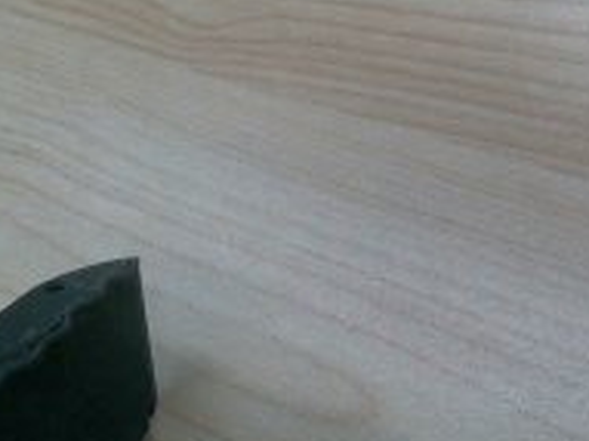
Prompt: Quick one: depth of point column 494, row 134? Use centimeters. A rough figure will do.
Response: 11 cm.

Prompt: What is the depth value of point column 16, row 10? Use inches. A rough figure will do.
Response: 6 in.

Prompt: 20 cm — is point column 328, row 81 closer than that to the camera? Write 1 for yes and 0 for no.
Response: 1

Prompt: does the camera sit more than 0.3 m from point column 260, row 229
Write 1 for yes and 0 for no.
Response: 0

